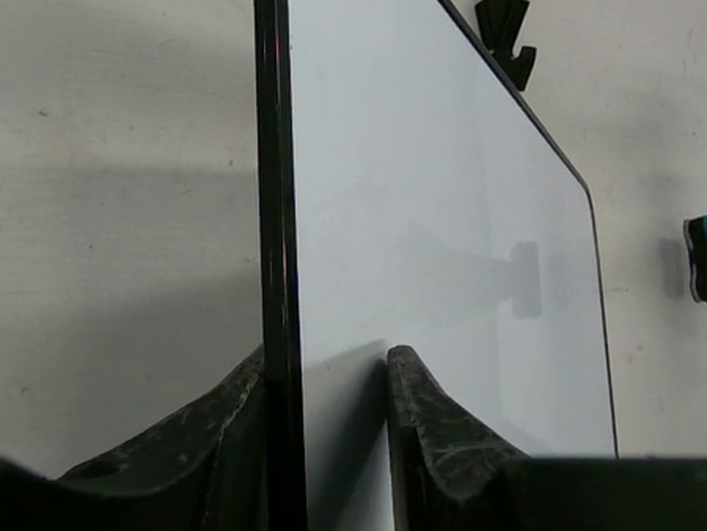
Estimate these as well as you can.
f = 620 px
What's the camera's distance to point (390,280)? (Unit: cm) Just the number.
15.4
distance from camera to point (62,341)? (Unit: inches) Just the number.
11.2
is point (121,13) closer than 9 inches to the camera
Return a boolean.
False
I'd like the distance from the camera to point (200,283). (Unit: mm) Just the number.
322
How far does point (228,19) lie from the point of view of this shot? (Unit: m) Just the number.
0.356
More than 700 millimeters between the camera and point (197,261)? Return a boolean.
False
